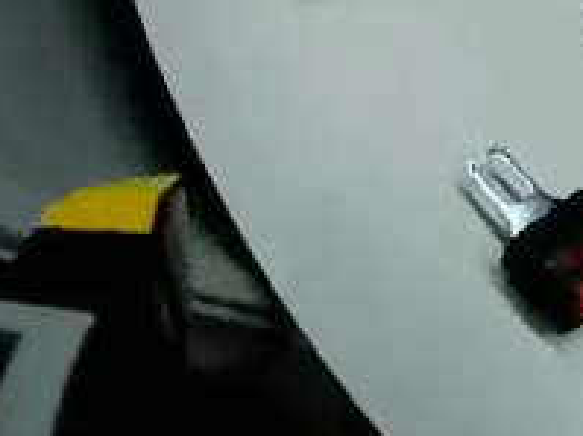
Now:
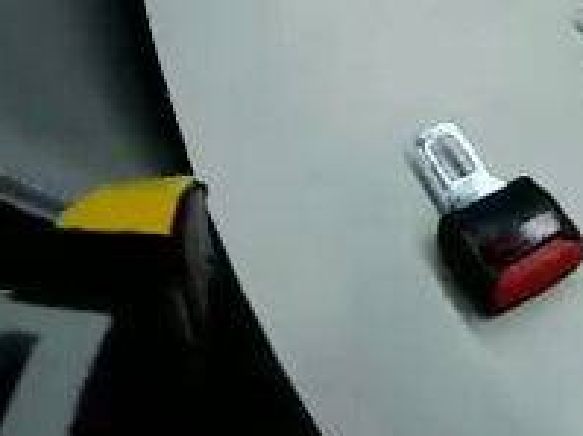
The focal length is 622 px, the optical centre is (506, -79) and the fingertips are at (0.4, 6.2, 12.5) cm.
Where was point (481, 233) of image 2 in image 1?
[553, 250]
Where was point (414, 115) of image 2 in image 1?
[453, 142]
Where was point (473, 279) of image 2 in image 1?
[548, 296]
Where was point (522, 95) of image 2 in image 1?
[553, 109]
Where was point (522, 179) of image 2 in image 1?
[580, 193]
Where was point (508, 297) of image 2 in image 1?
out of view
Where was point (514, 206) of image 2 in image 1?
[577, 220]
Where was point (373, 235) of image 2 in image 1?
[435, 265]
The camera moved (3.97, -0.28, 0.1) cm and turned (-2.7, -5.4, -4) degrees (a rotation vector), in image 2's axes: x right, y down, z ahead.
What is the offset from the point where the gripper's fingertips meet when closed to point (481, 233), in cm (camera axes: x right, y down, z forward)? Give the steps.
In image 1: (553, 250)
Lens distortion: noticeable, but triangulation still works here
Corrected for the turn = (553, 250) rotated by (2.7, 5.4, 4) degrees = (589, 221)
Shift in x = 589 - 481 = 108 px
Pixels from centre = 589 - 506 = 83 px
Depth = (focal length * move right - pixels from centre * move ahead) / shift = (622 * 3.97 - 83 * 0.1) / 108 = (2469.34 - 8.3) / 108 = 2461.04 / 108 = 22.8 cm
Right of the camera ≈ -1.0 cm
Down from the camera ≈ 12.6 cm
Offset = (right, down, depth) - fingertips = (-1.0, 12.6, 22.8) - (0.4, 6.2, 12.5) = (-1.4, 6.4, 10.3) cm
Between the fingers? no
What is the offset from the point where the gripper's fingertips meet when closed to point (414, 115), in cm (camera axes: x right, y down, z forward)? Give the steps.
In image 1: (453, 142)
Lens distortion: small
Corrected for the turn = (453, 142) rotated by (2.7, 5.4, 4) degrees = (498, 106)
Shift in x = 498 - 414 = 84 px
Pixels from centre = 498 - 506 = -8 px
Depth = (focal length * move right - pixels from centre * move ahead) / shift = (622 * 3.97 - (-8) * 0.1) / 84 = (2469.34 - (-0.8)) / 84 = 2470.14 / 84 = 29.4 cm
Right of the camera ≈ -4.5 cm
Down from the camera ≈ 9.6 cm
Offset = (right, down, depth) - fingertips = (-4.5, 9.6, 29.4) - (0.4, 6.2, 12.5) = (-4.9, 3.4, 16.9) cm
Between the fingers? no
